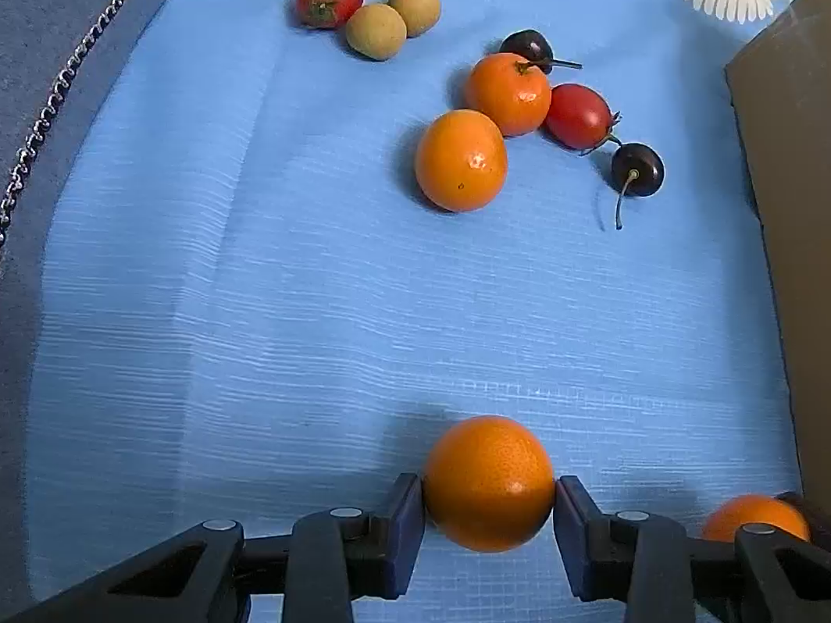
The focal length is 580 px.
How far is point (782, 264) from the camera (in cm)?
29.2
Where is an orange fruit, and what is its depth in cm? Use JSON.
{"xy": [489, 483], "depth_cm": 14.2}
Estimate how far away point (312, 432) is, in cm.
17.4
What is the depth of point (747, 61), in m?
0.347
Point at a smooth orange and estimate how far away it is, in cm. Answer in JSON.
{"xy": [506, 89], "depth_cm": 23.3}
